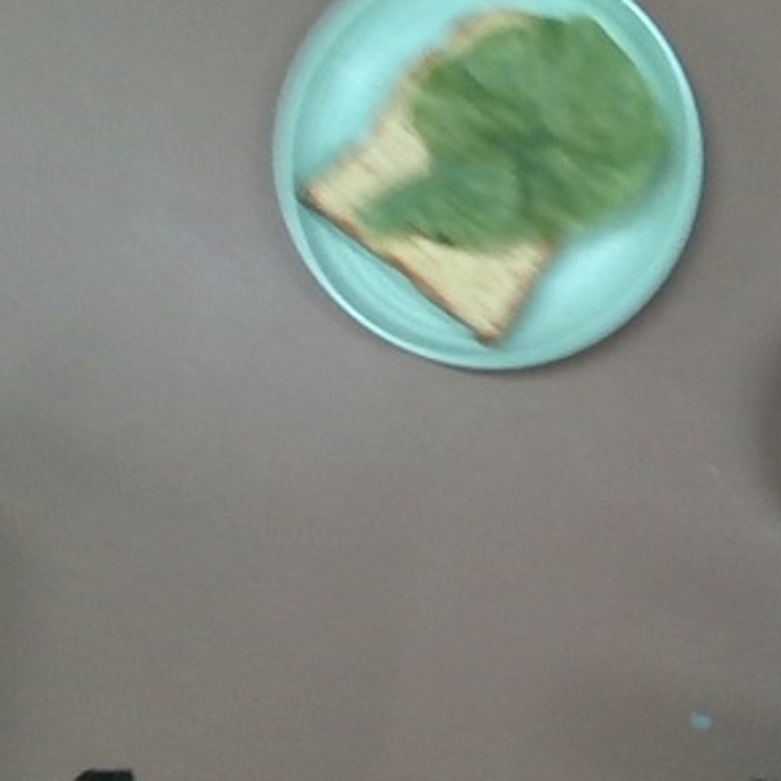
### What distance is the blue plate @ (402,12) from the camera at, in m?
0.502 m.

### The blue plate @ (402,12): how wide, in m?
0.207 m.

